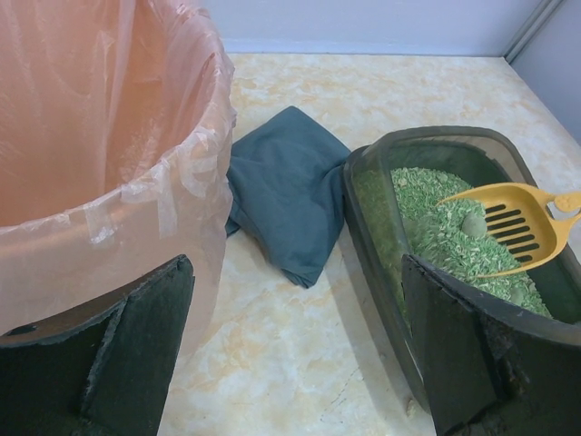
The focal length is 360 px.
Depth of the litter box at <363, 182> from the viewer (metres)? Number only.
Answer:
0.413
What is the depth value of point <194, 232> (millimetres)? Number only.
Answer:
197
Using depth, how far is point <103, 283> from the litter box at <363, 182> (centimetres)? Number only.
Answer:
30.5
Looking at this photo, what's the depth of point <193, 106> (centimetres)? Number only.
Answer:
23.1
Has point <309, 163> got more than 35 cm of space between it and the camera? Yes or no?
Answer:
yes
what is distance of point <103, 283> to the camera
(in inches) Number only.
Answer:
6.9
